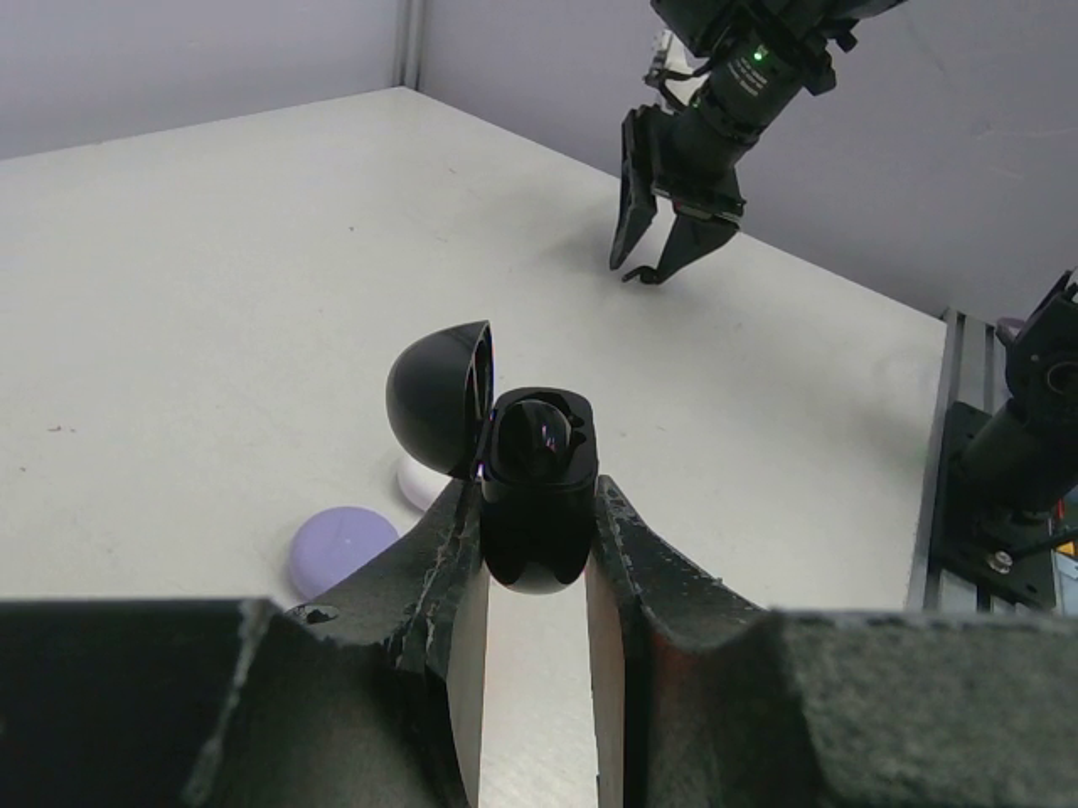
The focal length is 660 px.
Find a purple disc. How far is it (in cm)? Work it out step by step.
Location: (339, 539)
Opposite edges: (290, 574), (376, 514)
Size in pixels = sqrt((376 - 290)**2 + (574 - 514)**2) = 105 px
Physical size ~ 4.5 cm
Distance from the camera = focal length * physical size / size in pixels = 660 * 4.5 / 105 = 28.3 cm
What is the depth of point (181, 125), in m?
0.641
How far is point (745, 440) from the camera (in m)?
0.439
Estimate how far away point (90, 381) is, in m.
0.356
